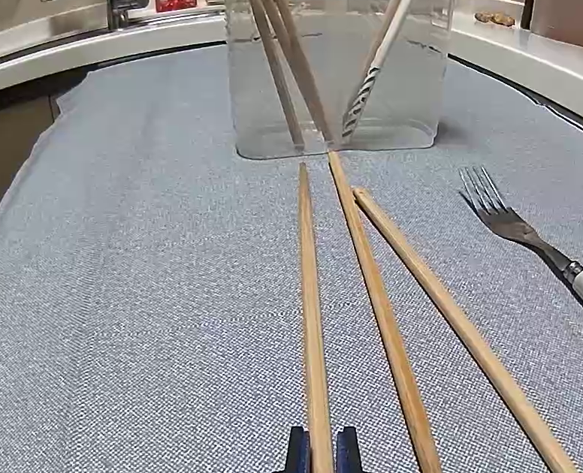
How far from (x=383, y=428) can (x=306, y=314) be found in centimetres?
5.7

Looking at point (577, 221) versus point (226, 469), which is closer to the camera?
point (226, 469)

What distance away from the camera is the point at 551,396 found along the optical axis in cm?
13.2

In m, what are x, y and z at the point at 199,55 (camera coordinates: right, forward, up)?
(-0.138, 0.644, 0.274)

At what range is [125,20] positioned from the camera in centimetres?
100.9

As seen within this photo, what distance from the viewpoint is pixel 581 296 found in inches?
6.84

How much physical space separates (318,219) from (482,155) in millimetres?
152

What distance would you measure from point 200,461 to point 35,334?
0.097 m

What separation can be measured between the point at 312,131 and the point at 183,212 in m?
0.107

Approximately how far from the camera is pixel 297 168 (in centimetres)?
28.7

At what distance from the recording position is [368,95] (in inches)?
11.80

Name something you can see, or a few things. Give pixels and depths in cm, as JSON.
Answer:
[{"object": "white-handled utensil", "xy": [400, 10], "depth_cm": 27.2}]

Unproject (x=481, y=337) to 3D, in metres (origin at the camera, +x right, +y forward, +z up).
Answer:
(0.071, 0.158, -0.036)

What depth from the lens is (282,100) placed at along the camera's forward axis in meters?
0.291

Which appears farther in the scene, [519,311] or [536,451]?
[519,311]

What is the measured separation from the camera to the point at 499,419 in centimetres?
12.6

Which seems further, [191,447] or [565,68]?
[565,68]

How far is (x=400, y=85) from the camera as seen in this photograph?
11.86 inches
